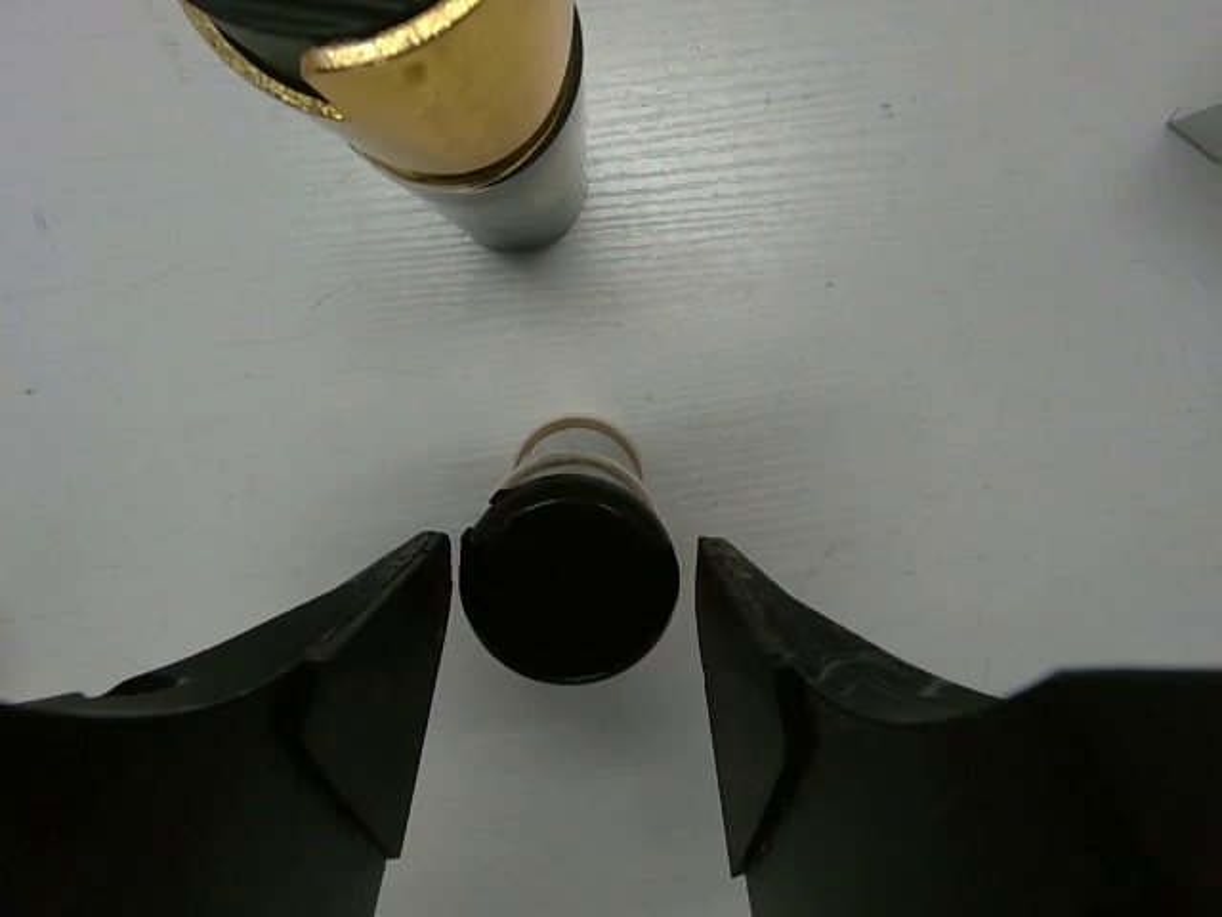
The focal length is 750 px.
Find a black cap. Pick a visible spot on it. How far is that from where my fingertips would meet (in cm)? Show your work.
Where the fingertips would meet: at (569, 550), depth ≈ 14.9 cm
Black cap: at (569, 564), depth ≈ 13.6 cm
Forward = object depth - fingertip depth = 13.6 - 14.9 = -1.3 cm
Right of the fingertips ≈ 0.1 cm
Down from the fingertips ≈ 0.1 cm
Total distance = √(forward² + right² + down²) = √((-1.3)² + 0.1² + 0.1²) = 1.3 cm
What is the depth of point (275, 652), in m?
0.085
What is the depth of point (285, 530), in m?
0.244
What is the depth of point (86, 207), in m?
0.226
